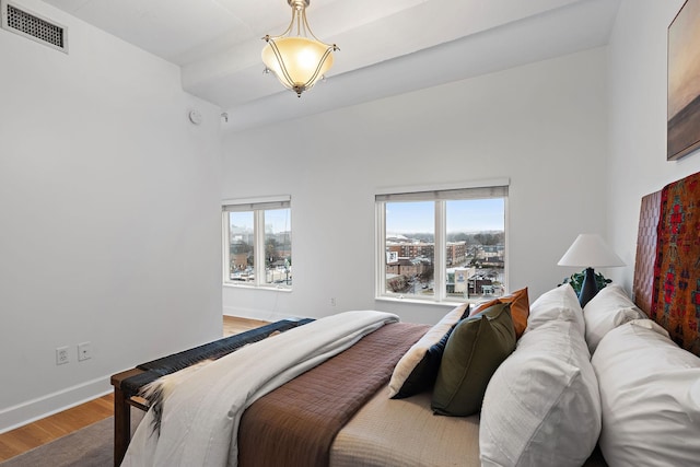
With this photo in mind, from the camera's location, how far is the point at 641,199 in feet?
6.62

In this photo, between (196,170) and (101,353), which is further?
(196,170)

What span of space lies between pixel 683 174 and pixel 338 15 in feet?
7.53

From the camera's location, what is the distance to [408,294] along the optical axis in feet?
14.3

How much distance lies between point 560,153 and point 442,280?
1793mm

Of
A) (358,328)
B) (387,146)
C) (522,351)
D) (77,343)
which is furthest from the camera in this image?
(387,146)

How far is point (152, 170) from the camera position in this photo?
324 cm

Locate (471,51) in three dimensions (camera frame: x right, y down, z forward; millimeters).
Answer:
(1129, -1681, 3211)

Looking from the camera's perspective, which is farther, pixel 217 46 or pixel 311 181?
pixel 311 181

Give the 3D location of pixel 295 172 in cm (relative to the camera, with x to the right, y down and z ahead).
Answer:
(-77, -87, 495)

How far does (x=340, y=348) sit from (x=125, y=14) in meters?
2.97

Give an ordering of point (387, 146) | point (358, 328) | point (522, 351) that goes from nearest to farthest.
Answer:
point (522, 351) → point (358, 328) → point (387, 146)

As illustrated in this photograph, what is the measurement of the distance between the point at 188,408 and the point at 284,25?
2.75 m

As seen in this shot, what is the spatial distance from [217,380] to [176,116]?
293 cm

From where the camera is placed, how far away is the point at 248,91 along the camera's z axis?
3520 mm

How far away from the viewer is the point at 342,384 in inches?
58.6

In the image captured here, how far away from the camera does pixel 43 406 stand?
248cm

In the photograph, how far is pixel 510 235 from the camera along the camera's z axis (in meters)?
3.65

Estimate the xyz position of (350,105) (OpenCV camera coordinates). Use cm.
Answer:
(1, -165, 448)

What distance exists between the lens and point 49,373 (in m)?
2.54

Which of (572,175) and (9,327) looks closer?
(9,327)

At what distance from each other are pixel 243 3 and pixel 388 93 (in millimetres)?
2033

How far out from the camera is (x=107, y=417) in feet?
8.14
